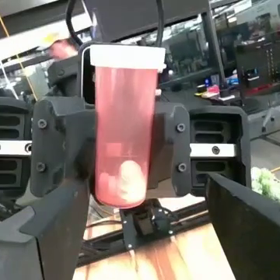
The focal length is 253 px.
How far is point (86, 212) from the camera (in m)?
0.097
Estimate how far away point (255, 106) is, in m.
3.438
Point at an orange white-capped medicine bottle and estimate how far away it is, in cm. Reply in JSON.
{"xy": [121, 125], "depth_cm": 9.9}
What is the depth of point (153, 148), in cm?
10.6
